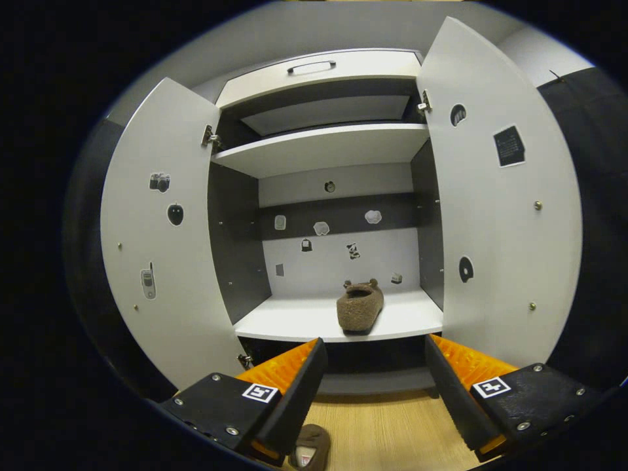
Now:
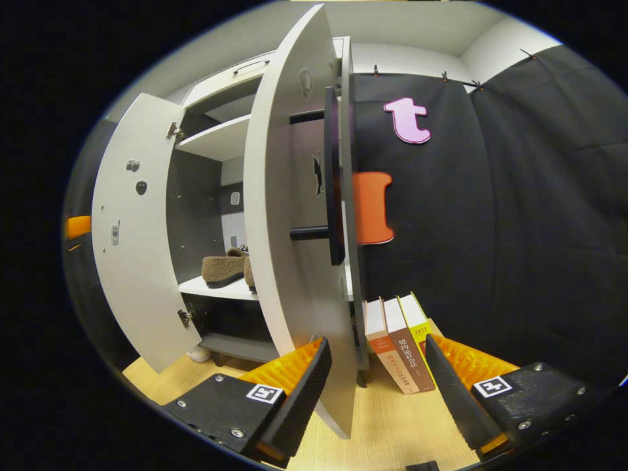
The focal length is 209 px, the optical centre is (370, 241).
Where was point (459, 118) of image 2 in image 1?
hidden
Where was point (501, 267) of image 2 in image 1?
hidden
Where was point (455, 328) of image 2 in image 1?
hidden
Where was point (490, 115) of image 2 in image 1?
hidden
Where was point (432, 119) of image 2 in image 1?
hidden
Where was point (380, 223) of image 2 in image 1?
hidden
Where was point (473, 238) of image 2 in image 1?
hidden
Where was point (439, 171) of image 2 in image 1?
hidden
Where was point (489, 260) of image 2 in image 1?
hidden
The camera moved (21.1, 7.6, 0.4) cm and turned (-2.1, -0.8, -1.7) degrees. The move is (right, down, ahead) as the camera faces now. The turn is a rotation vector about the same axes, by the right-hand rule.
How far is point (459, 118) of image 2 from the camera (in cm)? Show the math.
Same point in image 1: hidden, so can't triangulate
Depth by eye ~ 78.6 cm
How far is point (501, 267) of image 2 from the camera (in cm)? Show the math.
Same point in image 1: hidden, so can't triangulate
Depth by eye ~ 80.2 cm
